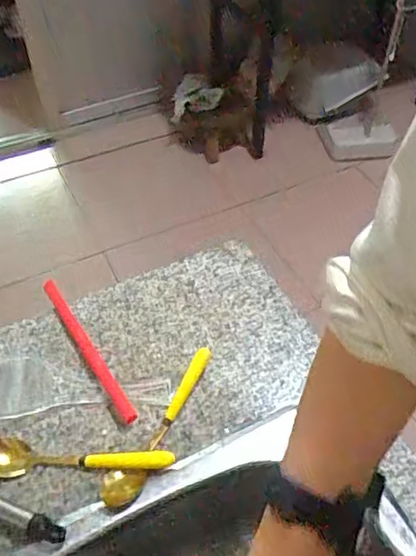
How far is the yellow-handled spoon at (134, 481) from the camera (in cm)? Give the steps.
Edges: (211, 356), (102, 501)
Physical size across the view ≈ 17.7 cm
Size in the image = √((211 - 102)² + (501 - 356)²) = 181 px
Focal length ≈ 550 px
Depth = focal length · physical size / size in the image = 550 · 17.7 / 181 = 53.8 cm
